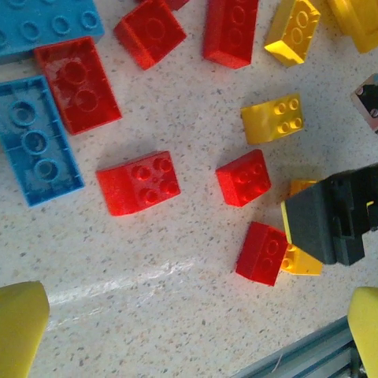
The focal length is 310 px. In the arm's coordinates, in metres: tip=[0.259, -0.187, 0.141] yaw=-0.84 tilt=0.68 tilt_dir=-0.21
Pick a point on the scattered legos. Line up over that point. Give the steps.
Scattered legos: pixel (138, 182)
Going straight down, the gripper lands at: (89, 224)
Error right in the image ≈ 0.027 m
Error up in the image ≈ 0.028 m
Image right, in the arm's axes = (cos(yaw), sin(yaw)) = (cos(-0.84), sin(-0.84)) = (0.667, -0.745)
Image up, in the arm's axes = (-sin(yaw), cos(yaw)) = (0.745, 0.667)
Move = error right × image right + error up × image up = 0.027 × (0.667, -0.745) + 0.028 × (0.745, 0.667) = (0.039, -0.001) m
Target = tip + move = (0.259, -0.187) + (0.039, -0.001) = (0.298, -0.188) m
Length of the move = √(0.039² + (-0.001)²) = 0.039 m
Lined up already (within 0.02 m)? 0.039 ≥ 0.02, so no
